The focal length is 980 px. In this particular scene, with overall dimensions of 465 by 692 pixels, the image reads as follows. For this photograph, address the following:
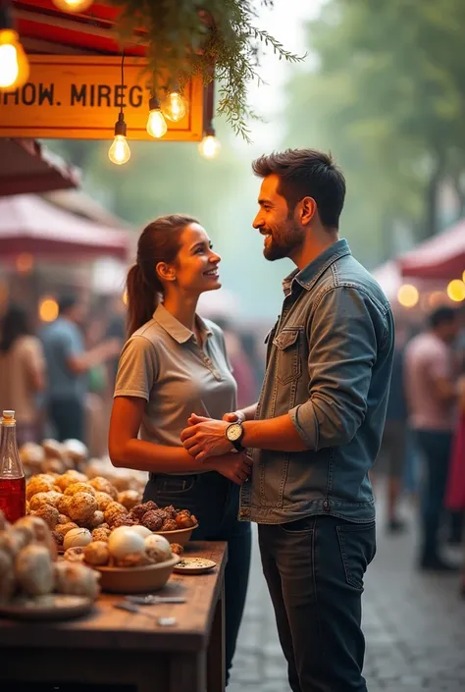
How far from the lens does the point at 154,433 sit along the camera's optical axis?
403 cm

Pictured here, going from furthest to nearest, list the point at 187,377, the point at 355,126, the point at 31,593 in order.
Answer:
1. the point at 355,126
2. the point at 187,377
3. the point at 31,593

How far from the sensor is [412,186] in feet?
76.6

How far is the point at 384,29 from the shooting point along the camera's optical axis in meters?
22.0

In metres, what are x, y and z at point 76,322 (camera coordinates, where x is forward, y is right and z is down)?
(11.33, -1.81, -0.27)

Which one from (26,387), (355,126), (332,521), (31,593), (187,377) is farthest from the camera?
(355,126)

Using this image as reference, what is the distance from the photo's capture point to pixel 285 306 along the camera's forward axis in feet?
12.2

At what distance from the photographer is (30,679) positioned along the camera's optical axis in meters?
2.72

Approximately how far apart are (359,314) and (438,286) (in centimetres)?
1285

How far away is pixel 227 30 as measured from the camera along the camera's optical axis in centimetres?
348

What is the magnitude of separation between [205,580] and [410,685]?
301cm

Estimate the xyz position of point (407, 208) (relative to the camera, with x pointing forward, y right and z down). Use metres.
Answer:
(24.42, 4.37, -3.43)

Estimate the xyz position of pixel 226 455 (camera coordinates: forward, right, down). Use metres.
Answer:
(3.68, -0.02, 0.41)

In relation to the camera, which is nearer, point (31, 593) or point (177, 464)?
point (31, 593)

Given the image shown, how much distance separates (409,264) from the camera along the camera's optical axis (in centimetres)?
1088

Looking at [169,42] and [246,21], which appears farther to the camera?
[246,21]

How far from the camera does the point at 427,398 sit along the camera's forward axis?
934cm

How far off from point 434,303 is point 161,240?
547 inches

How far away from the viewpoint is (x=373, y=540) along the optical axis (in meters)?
3.62

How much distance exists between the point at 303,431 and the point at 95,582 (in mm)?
903

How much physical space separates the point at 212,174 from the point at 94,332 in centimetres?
2705

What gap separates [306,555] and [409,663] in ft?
10.5

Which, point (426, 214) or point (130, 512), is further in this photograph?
point (426, 214)
